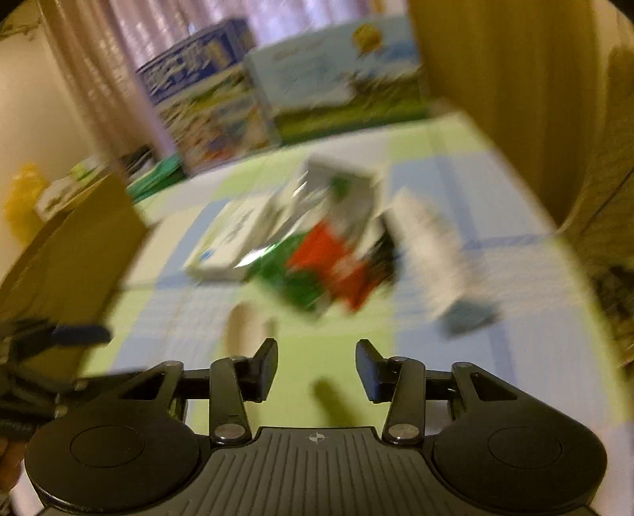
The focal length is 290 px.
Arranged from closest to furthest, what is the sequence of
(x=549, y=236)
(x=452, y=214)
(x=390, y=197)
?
1. (x=549, y=236)
2. (x=452, y=214)
3. (x=390, y=197)

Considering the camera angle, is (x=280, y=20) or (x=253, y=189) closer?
(x=253, y=189)

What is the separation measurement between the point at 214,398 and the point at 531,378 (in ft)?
0.597

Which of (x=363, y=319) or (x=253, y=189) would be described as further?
(x=253, y=189)

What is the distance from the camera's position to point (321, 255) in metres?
0.223

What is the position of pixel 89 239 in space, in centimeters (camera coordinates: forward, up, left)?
(33.4, 5.0, 32.7)

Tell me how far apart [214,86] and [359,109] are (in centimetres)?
26.3

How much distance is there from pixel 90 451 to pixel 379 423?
6.30 inches

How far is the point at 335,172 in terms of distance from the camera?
302 mm

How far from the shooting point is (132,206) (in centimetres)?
43.1

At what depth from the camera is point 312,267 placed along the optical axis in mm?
218

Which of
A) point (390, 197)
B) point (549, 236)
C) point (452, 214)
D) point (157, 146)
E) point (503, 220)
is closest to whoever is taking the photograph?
point (549, 236)

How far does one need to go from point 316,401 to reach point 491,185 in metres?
0.283

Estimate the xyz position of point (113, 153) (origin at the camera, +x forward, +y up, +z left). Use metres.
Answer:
(1.546, 0.827, 1.384)

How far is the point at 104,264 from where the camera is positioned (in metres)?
0.360

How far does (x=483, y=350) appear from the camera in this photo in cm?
17.1

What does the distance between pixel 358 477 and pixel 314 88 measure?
51.5 cm

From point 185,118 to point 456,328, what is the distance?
576 mm

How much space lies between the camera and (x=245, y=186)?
0.454 metres

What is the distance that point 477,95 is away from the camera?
19.09 inches

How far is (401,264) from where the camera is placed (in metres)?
0.246

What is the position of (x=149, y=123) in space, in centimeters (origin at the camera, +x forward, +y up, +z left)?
(132.6, 85.6, 94.7)

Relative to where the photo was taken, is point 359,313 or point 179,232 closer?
point 359,313
